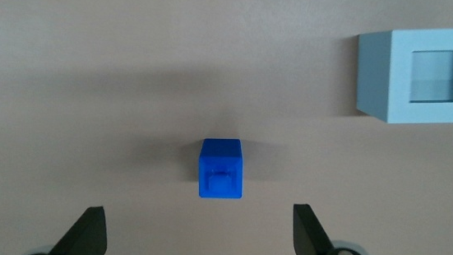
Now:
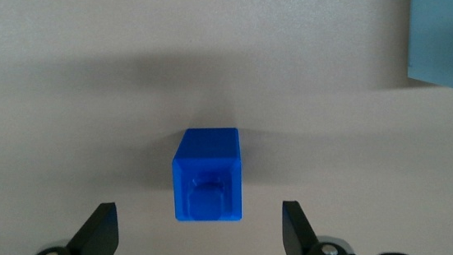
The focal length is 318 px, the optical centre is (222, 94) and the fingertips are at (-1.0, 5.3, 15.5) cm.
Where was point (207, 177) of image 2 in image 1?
[221, 168]
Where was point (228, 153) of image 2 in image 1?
[234, 154]
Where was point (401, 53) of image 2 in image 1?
[351, 93]
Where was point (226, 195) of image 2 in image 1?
[232, 180]
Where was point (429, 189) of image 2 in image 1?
[371, 187]
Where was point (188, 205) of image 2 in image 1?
[209, 185]
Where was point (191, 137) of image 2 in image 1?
[209, 144]
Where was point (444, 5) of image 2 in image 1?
[373, 66]
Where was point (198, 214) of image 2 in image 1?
[214, 192]
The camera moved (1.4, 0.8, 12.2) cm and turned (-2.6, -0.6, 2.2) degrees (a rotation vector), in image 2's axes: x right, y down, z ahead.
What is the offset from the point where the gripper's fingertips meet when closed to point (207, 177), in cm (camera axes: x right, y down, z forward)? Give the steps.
Same point in image 1: (221, 168)
Lens distortion: small
Without the rotation = (221, 168) rotated by (2.6, 0.6, -2.2) degrees = (227, 153)
Disparity in y = 153 - 177 = -24 px
Pixels from centre = 153 - 94 = 59 px
Depth = (focal length * move down - pixels from centre * move ahead) / disparity = (318 * 0.8 - 59 * 12.2) / (-24) = (254.4 - 719.8) / (-24) = -465.4 / (-24) = 19.4 cm
Right of the camera = (x - centre x) * depth / focal length = (207 - 222) * 19.4 / 318 = -0.9 cm
Down from the camera = (y - centre y) * depth / focal length = (177 - 94) * 19.4 / 318 = 5.1 cm
Offset = (right, down, depth) - fingertips = (-0.9, 5.1, 19.4) - (-1.0, 5.3, 15.5) = (0.1, -0.2, 3.9) cm
Would the fingertips close on that exact spot? no
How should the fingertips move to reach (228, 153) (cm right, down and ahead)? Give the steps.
Same point in image 1: (234, 154)
Lens distortion: small
Without the rotation = (234, 154) rotated by (2.6, 0.6, -2.2) degrees = (239, 139)
Disparity in y = 139 - 153 = -14 px
Pixels from centre = 139 - 94 = 45 px
Depth = (focal length * move down - pixels from centre * move ahead) / disparity = (318 * 0.8 - 45 * 12.2) / (-14) = (254.4 - 549) / (-14) = -294.6 / (-14) = 21.0 cm
Right of the camera = (x - centre x) * depth / focal length = (228 - 222) * 21.0 / 318 = 0.4 cm
Down from the camera = (y - centre y) * depth / focal length = (153 - 94) * 21.0 / 318 = 3.9 cm
Offset = (right, down, depth) - fingertips = (0.4, 3.9, 21.0) - (-1.0, 5.3, 15.5) = (1.4, -1.4, 5.5) cm
Would the fingertips close on that exact spot? no
